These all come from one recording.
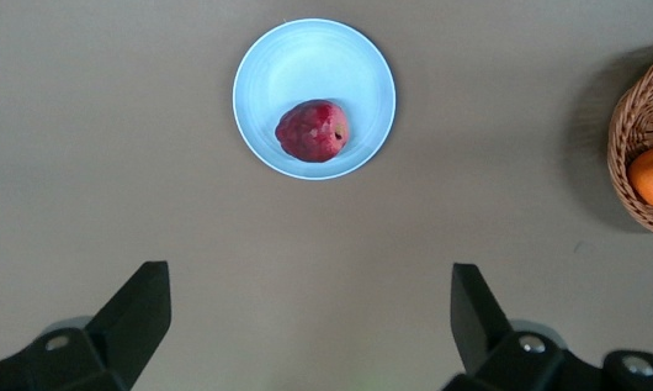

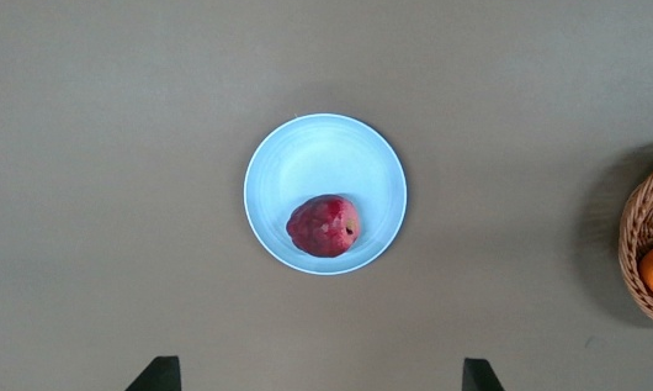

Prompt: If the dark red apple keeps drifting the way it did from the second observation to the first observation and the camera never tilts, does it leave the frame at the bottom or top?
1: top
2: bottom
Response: 1

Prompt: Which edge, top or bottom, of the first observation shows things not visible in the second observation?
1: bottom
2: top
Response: 1

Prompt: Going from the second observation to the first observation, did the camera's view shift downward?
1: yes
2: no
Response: 1

